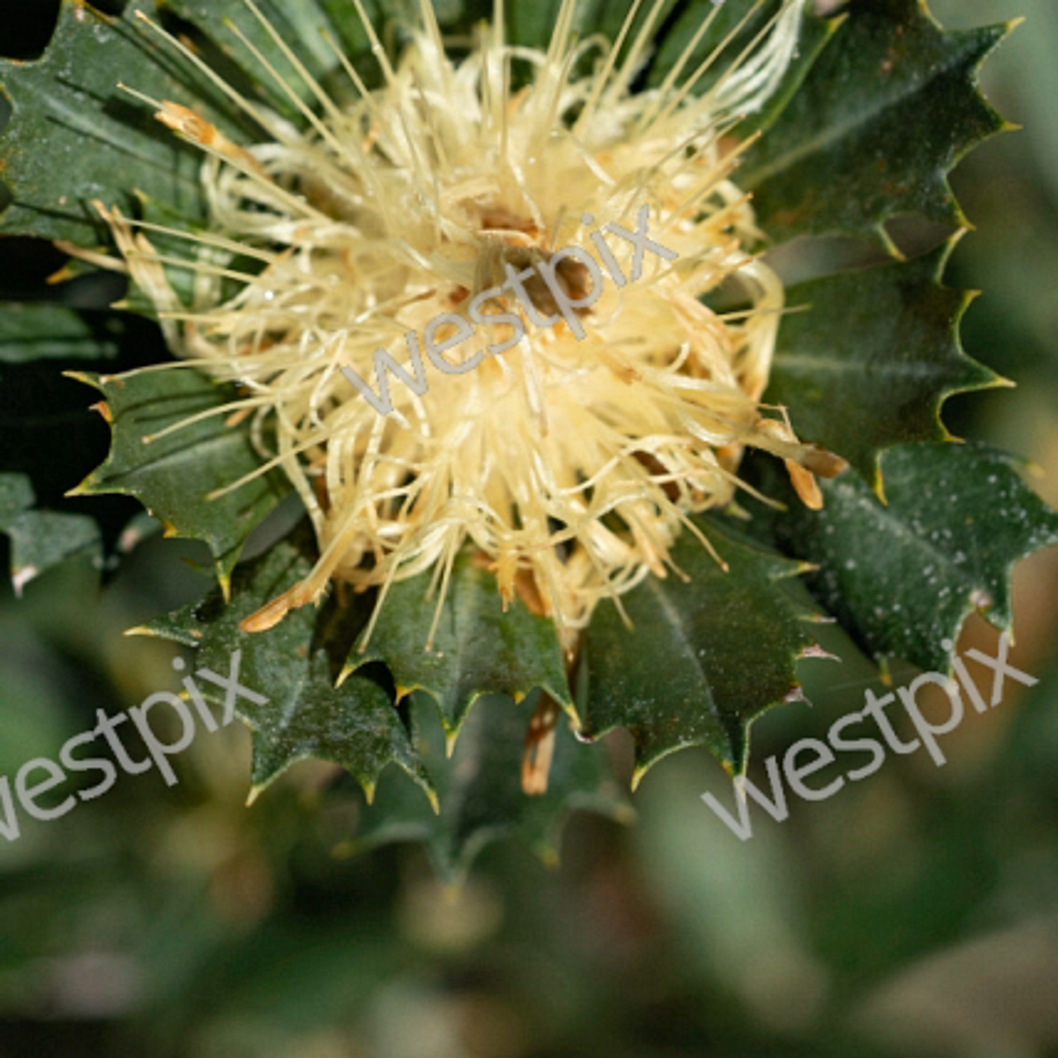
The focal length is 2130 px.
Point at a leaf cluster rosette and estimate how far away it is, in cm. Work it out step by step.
Pixel: (385, 211)
Opposite edges: (68, 13), (960, 628)
Size in pixels = sqrt((960 - 68)^2 + (628 - 13)^2) = 1083 px
Physical size: about 7.8 cm
Depth = focal length * physical size / size in pixels = 2130 * 7.8 / 1083 = 15.3 cm
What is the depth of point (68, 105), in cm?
14.9
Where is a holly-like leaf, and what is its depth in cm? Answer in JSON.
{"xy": [915, 546], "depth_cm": 15.3}
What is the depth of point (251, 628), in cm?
14.4
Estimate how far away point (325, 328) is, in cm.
15.6
